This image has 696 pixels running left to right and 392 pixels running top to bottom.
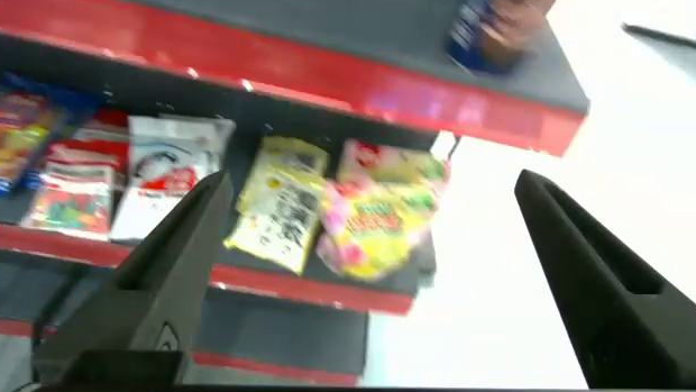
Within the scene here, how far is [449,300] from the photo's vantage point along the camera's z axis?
3.913 ft

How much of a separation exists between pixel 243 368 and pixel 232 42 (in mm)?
845

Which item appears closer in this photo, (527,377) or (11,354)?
(11,354)

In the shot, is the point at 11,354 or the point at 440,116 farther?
the point at 11,354

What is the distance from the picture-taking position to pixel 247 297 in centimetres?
94.6

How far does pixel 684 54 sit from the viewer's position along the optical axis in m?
2.50

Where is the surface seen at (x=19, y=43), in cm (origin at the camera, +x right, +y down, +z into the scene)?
(-57.7, -26.9, 64.6)

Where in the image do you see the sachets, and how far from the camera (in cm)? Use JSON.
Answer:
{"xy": [275, 207], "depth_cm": 64.9}

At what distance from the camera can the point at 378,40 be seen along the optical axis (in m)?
0.29

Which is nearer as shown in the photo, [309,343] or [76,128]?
[76,128]

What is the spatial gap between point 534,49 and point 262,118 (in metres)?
0.53

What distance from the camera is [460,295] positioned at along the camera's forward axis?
121.2cm

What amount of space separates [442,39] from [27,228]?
651mm

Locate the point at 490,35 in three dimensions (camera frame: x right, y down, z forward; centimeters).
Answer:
(10.3, -11.7, 26.9)

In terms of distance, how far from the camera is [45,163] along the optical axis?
625mm

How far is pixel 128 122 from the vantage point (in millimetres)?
712

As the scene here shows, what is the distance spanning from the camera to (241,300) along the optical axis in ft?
3.08

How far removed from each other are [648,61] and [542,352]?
2.21 meters
